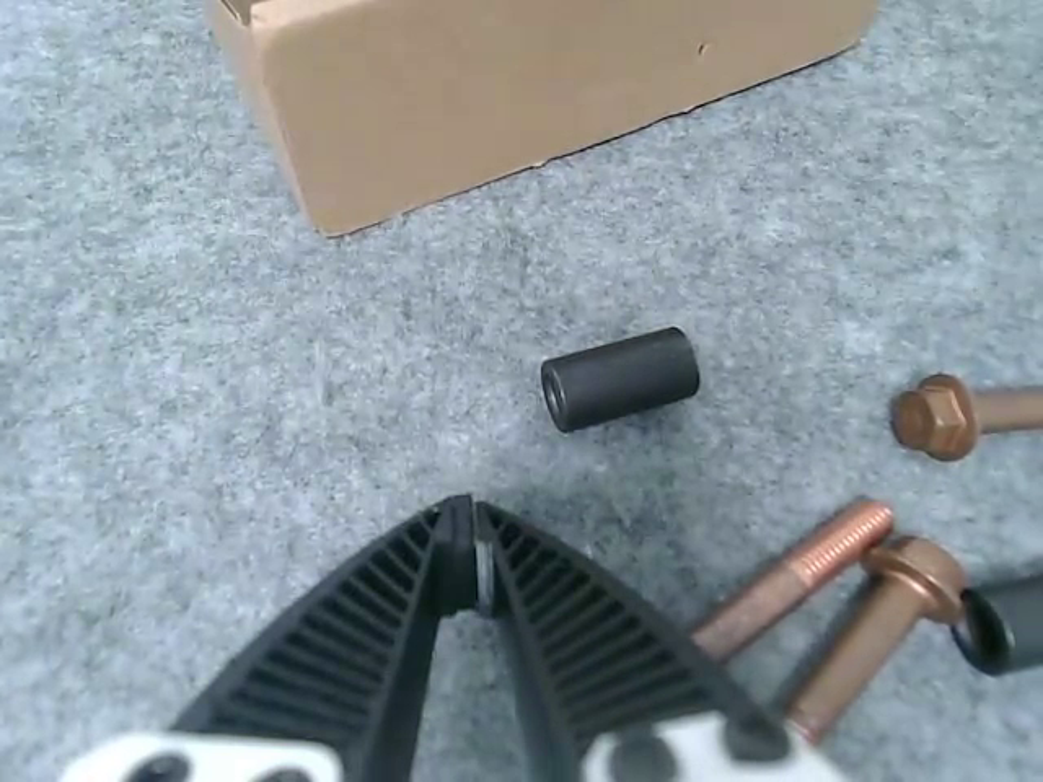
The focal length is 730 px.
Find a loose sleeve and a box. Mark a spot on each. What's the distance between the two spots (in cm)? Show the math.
Loose sleeve: at (618, 377), depth ≈ 16.9 cm
Box: at (536, 80), depth ≈ 18.8 cm
Gap in the image plane ≈ 7.8 cm
Depth gap = 18.8 − 16.9 = 1.9 cm
Straight-line distance = √(gap in the image plane² + depth gap²) = √(7.8² + 1.9²) = 8.0 cm
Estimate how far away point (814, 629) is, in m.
0.16
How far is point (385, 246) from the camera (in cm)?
20.4
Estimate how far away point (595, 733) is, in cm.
7.5
